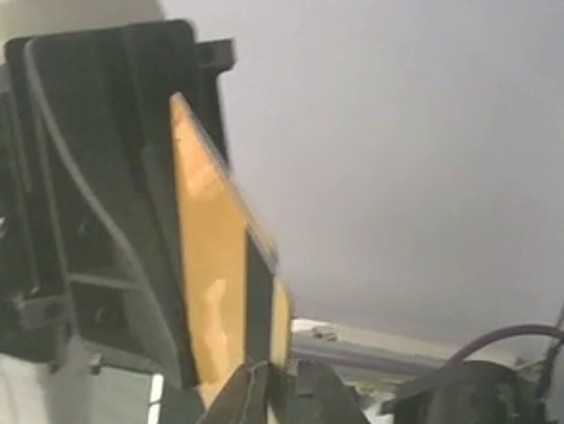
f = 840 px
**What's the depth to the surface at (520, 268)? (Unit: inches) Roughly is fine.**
30 inches.

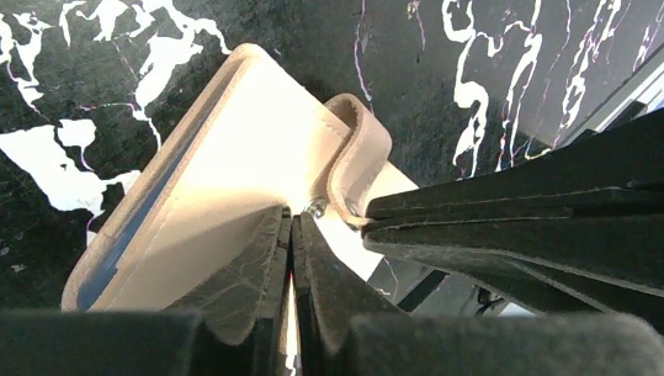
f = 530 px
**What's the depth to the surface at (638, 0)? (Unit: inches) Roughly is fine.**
12 inches.

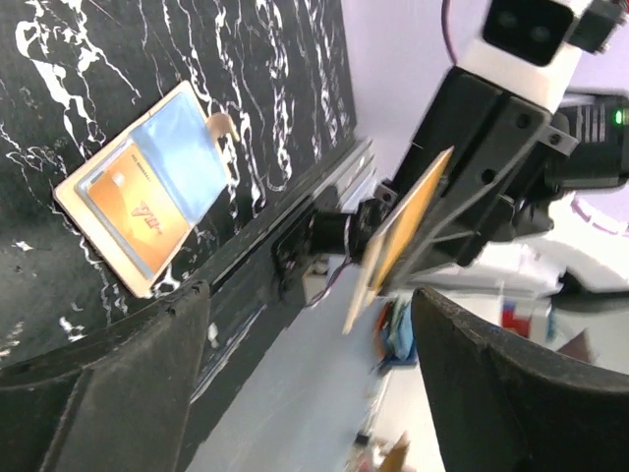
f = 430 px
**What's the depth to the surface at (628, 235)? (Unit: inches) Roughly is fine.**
18 inches.

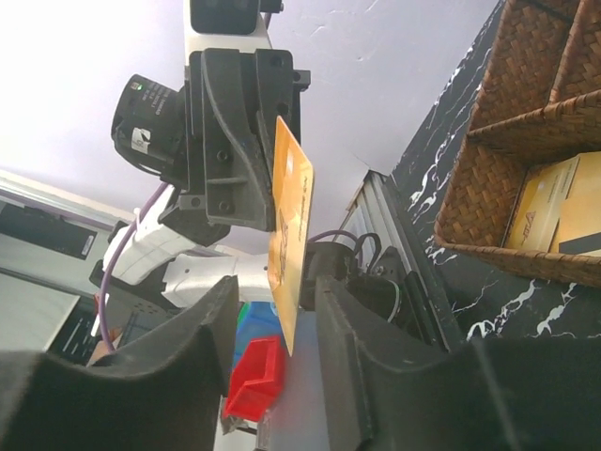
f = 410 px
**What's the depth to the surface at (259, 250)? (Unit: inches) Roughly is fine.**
34 inches.

